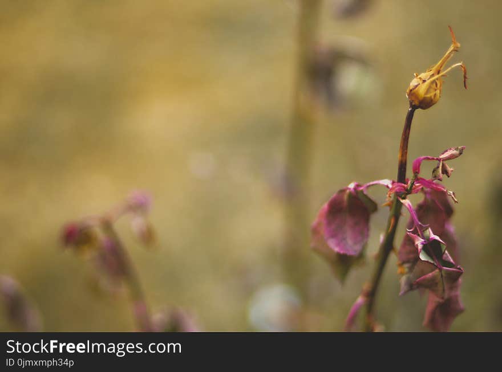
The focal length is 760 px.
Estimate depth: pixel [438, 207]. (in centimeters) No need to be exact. Looks like 30 centimeters.
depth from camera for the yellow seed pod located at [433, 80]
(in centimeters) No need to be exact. The yellow seed pod located at [433, 80] sits about 27 centimeters away.
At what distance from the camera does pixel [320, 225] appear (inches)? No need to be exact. I'd say 13 inches.
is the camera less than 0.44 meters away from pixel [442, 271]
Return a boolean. true
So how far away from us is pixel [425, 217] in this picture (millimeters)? About 307 millimeters from the camera.
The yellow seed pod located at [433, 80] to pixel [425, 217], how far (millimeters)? Roughly 65 millimeters in a straight line.
